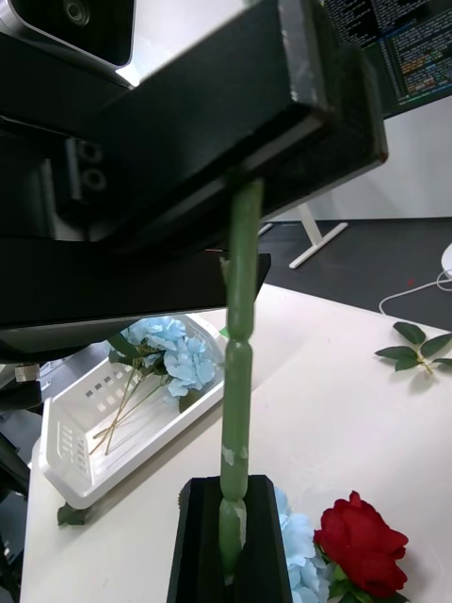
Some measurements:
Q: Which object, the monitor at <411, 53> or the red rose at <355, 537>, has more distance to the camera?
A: The monitor.
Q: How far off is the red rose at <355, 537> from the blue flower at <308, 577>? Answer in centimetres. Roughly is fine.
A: About 5cm.
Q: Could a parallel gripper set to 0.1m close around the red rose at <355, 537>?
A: Yep.
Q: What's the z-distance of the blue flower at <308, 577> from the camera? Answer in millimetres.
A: About 317mm.
